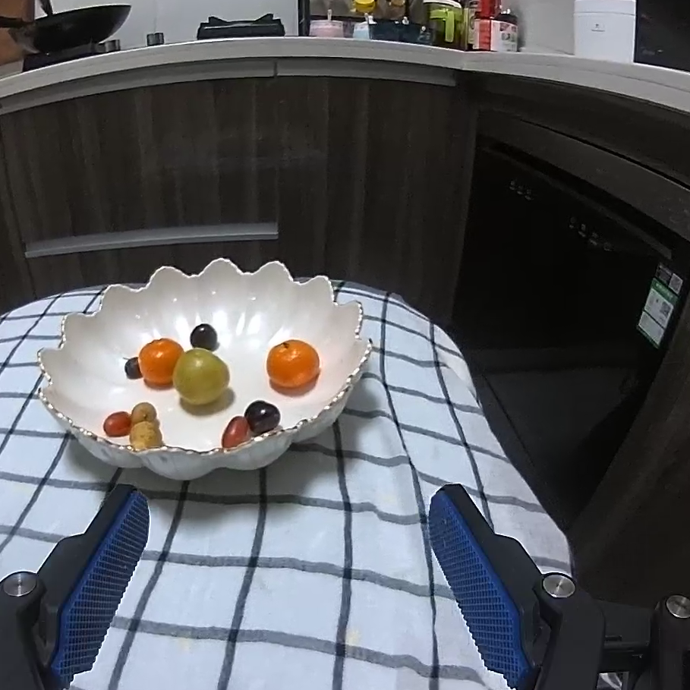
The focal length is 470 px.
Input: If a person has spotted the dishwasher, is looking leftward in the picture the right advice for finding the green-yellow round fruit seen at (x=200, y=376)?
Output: yes
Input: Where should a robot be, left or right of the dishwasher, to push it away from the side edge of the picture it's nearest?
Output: right
